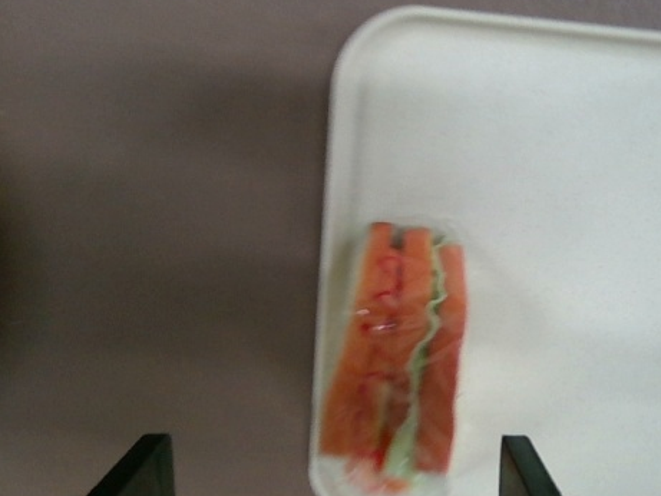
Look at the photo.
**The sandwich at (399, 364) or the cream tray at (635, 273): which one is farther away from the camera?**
cream tray

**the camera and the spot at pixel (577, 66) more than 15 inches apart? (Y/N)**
N.

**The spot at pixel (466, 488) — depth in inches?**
11.9

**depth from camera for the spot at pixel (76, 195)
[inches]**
11.4

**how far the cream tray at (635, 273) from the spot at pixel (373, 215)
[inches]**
4.9

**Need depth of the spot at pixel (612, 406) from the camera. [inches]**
10.6

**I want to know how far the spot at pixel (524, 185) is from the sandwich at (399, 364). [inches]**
4.0

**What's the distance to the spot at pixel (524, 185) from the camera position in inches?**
9.5

